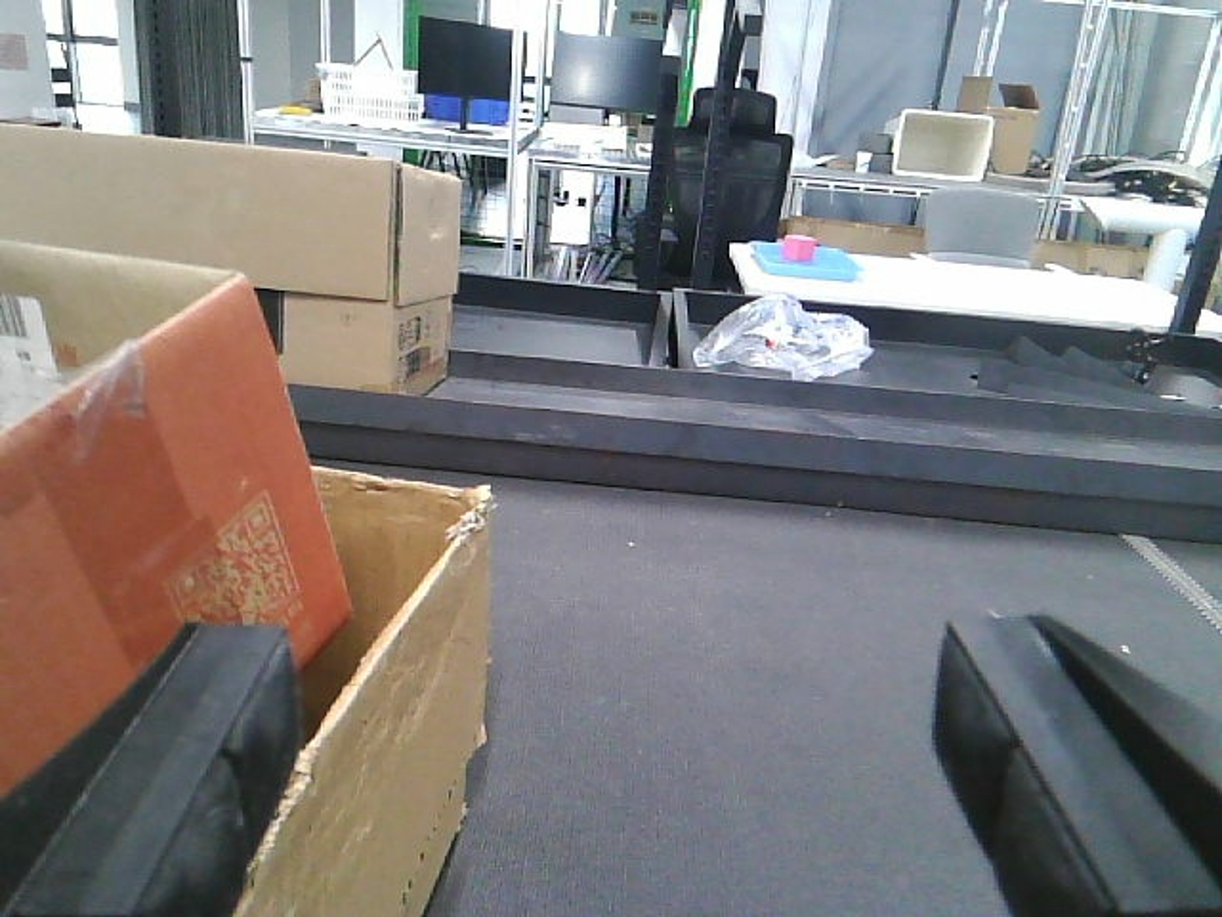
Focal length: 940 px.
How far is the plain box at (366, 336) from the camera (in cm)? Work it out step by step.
Actual size ≈ 8.8 cm
Edge pixels: (366, 302), (366, 388)
Apparent size = 388 - 302 = 86 px
Depth = focal length * actual size / apparent size = 940 * 8.8 / 86 = 96.2 cm
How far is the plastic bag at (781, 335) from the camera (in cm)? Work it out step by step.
Actual size ≈ 27.4 cm
Edge pixels: (716, 326), (871, 348)
Apparent size = sqrt((871 - 716)^2 + (348 - 326)^2) = 157 px
Depth = focal length * actual size / apparent size = 940 * 27.4 / 157 = 164.1 cm
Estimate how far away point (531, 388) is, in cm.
115.5
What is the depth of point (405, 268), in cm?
94.4
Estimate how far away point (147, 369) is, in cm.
27.8
